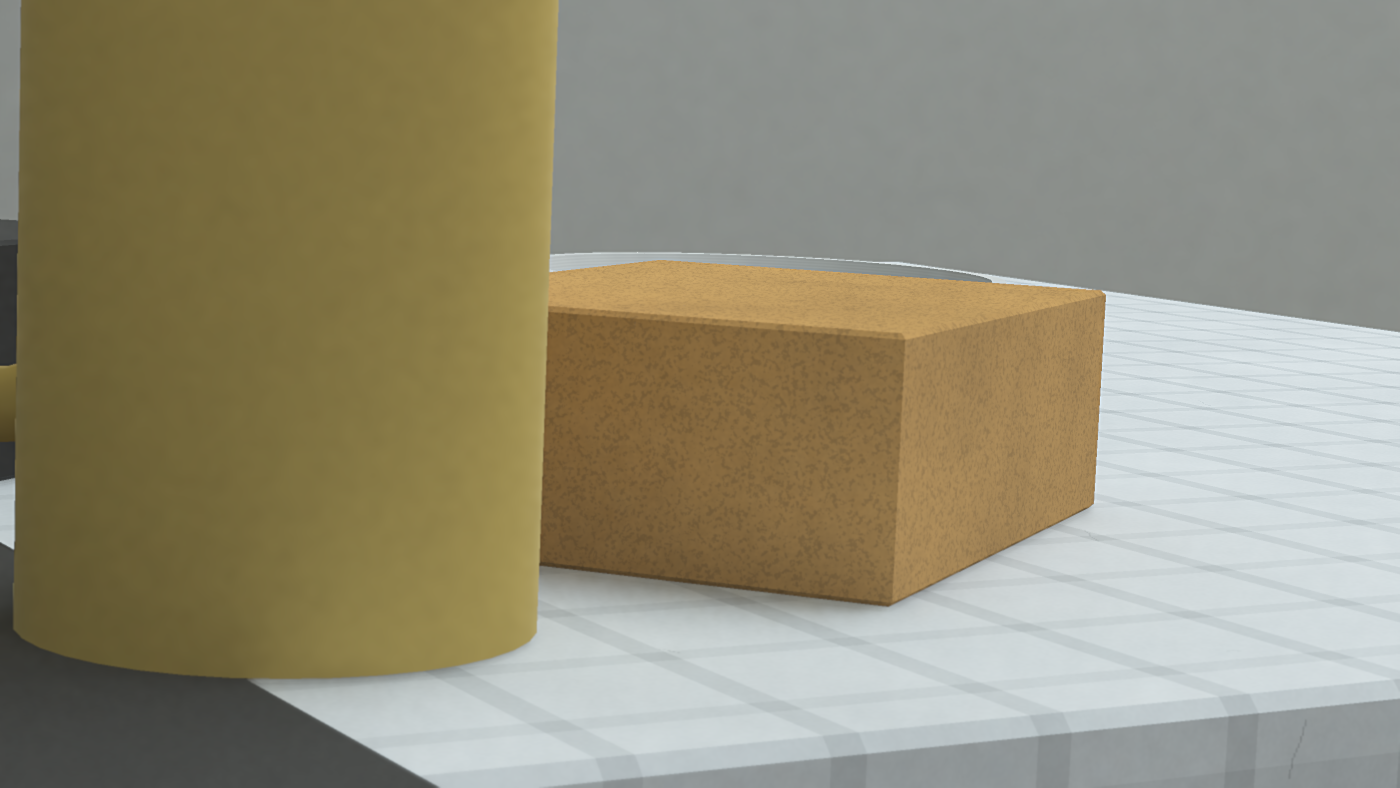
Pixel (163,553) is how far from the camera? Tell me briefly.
321 millimeters, roughly.
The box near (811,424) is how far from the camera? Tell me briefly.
384 millimeters, roughly.
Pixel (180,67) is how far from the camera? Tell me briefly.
314 millimeters, roughly.
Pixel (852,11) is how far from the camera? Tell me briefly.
3570 millimeters, roughly.
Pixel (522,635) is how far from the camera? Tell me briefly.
346 millimeters, roughly.
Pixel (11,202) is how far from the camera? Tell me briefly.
3597 millimeters, roughly.
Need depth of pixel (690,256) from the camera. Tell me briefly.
Depth: 621 millimeters.
